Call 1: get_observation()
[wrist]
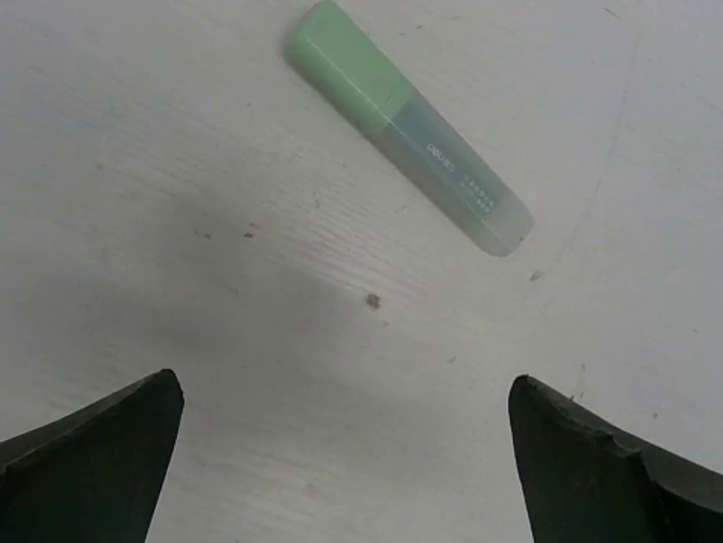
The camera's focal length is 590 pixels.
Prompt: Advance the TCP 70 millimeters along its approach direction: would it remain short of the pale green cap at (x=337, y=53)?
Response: yes

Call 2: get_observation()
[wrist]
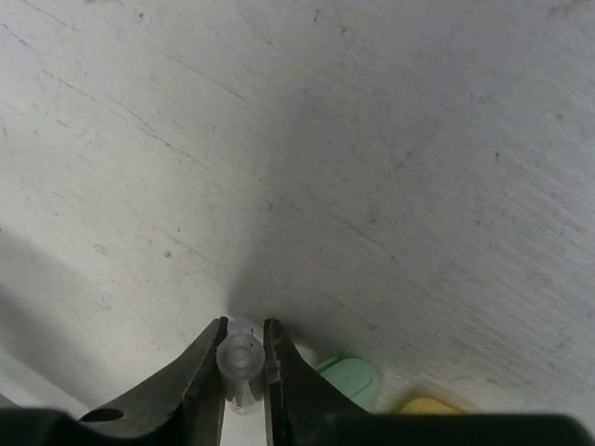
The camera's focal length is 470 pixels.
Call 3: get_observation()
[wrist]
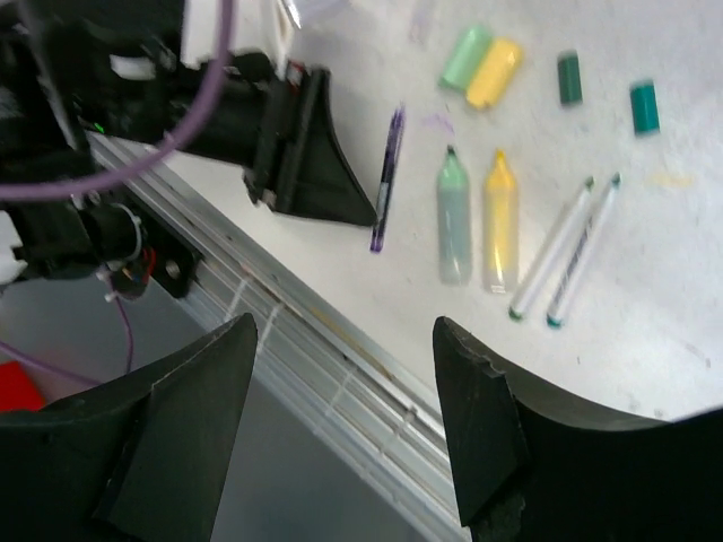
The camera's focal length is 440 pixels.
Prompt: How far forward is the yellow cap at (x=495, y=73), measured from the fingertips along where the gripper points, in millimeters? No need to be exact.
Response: approx. 212 millimeters

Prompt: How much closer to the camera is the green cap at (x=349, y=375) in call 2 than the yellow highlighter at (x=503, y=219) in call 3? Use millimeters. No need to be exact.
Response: 174 millimeters

